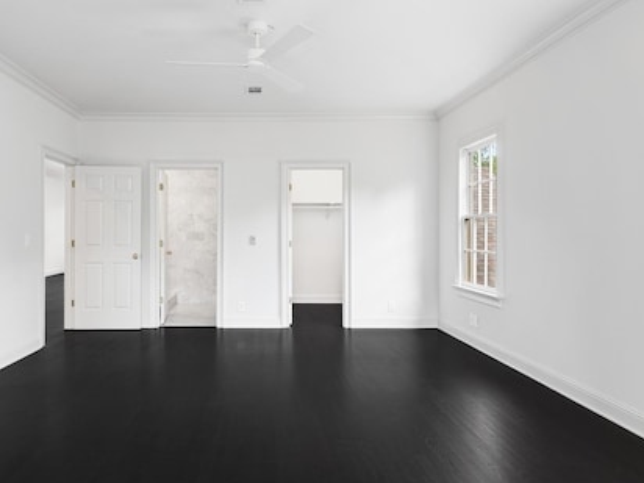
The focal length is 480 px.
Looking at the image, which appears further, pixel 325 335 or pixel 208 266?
pixel 208 266

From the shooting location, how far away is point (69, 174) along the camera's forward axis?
5.53 meters

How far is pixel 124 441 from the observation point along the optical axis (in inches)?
105

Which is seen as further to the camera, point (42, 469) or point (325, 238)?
point (325, 238)

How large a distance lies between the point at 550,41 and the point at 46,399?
462 cm

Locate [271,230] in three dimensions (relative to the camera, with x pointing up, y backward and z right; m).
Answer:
(0.14, -6.04, -0.66)

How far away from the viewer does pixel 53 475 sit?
2.24 m

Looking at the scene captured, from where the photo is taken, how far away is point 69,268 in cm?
554

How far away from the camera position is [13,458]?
2394 millimetres

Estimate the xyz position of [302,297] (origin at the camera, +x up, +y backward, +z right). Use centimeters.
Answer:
(-96, -825, -37)

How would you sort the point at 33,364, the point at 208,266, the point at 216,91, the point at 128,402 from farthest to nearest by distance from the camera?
the point at 208,266
the point at 216,91
the point at 33,364
the point at 128,402

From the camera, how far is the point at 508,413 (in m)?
3.39

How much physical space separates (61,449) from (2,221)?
7.91ft

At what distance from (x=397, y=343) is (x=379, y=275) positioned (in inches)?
42.2

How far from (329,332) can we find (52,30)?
4228mm

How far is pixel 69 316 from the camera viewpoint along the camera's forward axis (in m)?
5.61

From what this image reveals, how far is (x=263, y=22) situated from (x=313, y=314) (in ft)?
15.1

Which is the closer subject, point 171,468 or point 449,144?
point 171,468

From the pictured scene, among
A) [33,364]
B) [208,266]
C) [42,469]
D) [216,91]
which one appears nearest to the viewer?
[42,469]

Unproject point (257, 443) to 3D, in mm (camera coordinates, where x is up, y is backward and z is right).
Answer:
(-1155, -2728, -380)

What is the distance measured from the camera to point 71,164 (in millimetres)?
5513

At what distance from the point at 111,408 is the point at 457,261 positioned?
4.07 metres

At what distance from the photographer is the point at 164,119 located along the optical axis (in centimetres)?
583
